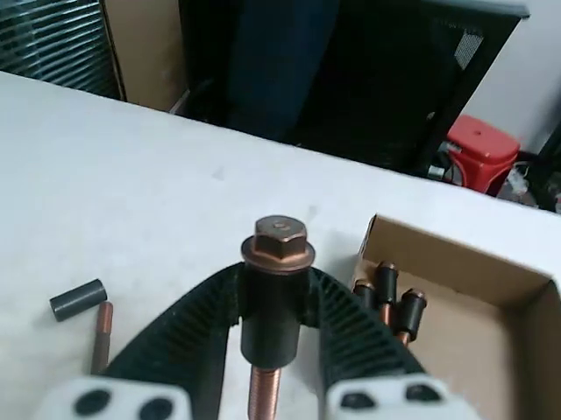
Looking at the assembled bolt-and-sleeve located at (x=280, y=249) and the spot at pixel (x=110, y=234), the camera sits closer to the assembled bolt-and-sleeve located at (x=280, y=249).
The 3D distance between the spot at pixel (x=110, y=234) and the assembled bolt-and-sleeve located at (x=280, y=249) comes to 28.7cm.
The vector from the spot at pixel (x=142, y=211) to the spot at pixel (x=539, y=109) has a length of 157.3cm.
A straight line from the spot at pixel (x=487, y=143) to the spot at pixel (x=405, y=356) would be 119.5cm long.
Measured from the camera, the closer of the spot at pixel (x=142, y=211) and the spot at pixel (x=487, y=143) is the spot at pixel (x=142, y=211).
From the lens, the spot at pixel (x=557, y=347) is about 27.4cm away.
